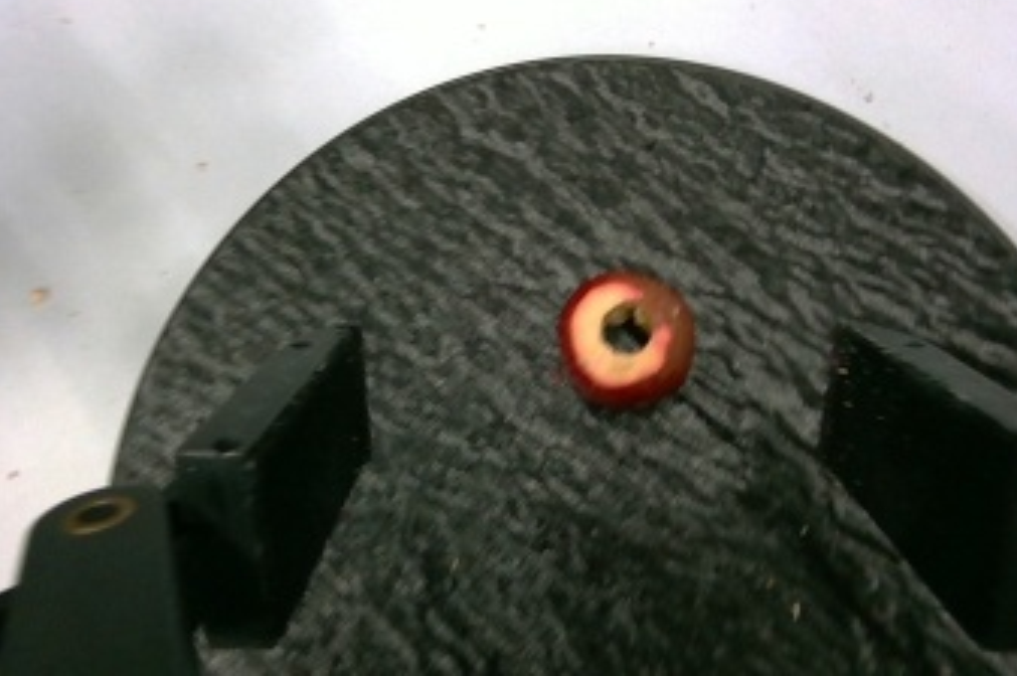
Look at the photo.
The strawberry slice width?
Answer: Approx. 2.7 cm
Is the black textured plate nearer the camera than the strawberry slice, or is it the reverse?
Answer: The strawberry slice
